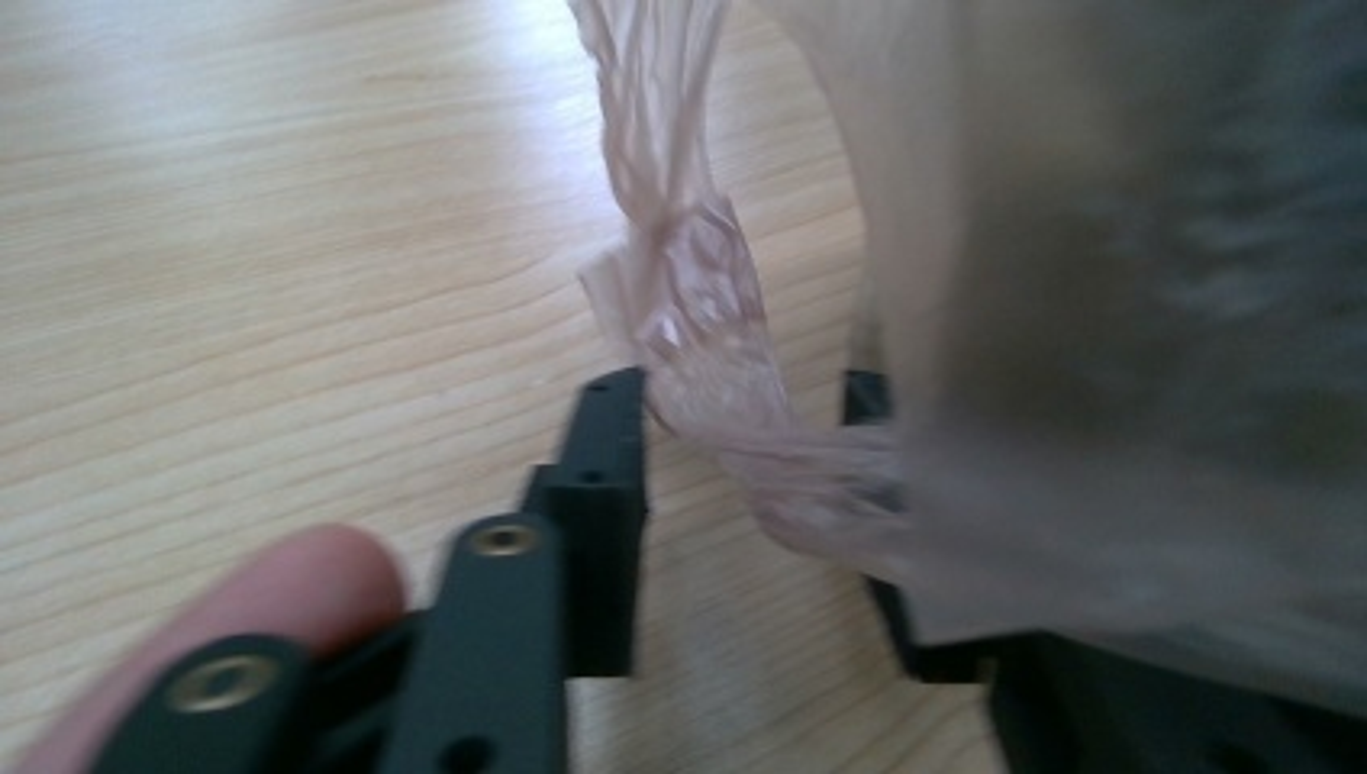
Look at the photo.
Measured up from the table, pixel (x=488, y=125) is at 0 centimetres.
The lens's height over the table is 11 centimetres.
